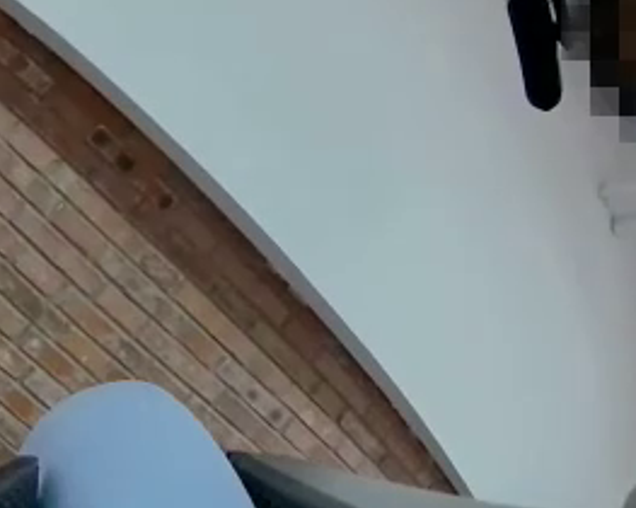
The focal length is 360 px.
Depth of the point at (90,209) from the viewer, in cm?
67.2

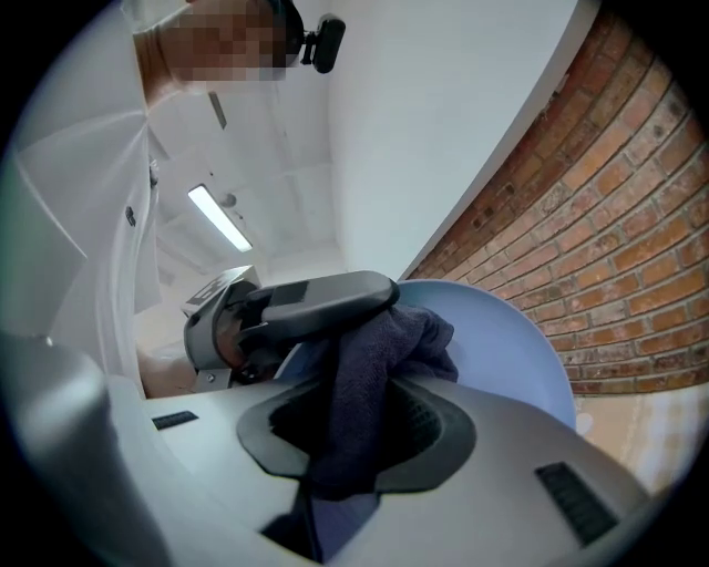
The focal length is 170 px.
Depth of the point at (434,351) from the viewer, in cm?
11.6

